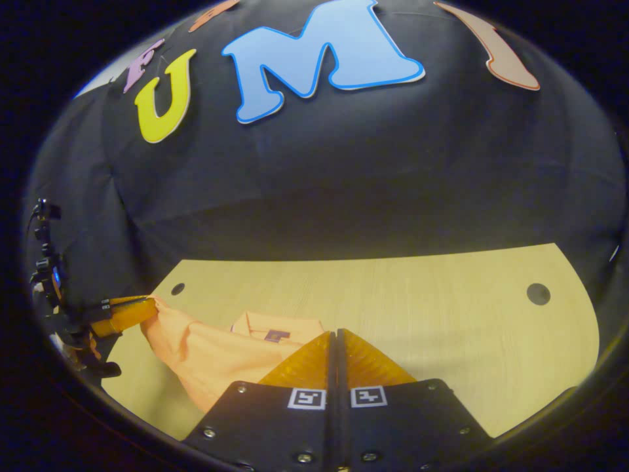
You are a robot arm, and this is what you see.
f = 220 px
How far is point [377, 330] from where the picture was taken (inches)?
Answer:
11 in.
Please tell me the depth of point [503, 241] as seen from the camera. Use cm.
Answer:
30 cm.
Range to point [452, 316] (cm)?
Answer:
24 cm.
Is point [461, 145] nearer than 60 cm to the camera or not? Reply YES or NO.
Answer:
YES.
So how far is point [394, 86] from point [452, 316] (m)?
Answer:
0.41 m.
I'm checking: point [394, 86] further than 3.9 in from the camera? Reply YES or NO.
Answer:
YES.
